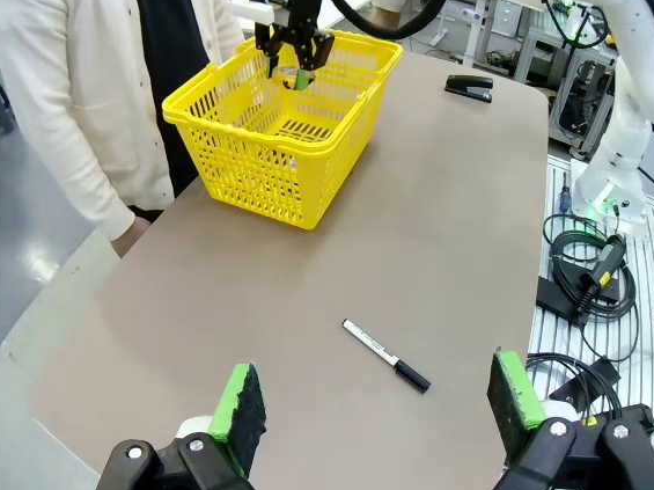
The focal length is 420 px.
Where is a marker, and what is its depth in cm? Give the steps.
Location: (404, 371)
Edges: (343, 323), (427, 388)
Apparent size = √((427 − 343)² + (388 − 323)²) = 106 px
Physical size ≈ 13.6 cm
Distance = focal length × physical size ÷ apparent size = 420 × 13.6 ÷ 106 = 53.9 cm
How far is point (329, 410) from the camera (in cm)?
45.9
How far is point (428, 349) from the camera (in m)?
0.523
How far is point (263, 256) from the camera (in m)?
0.599
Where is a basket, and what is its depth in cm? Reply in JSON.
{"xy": [273, 148], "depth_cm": 48.1}
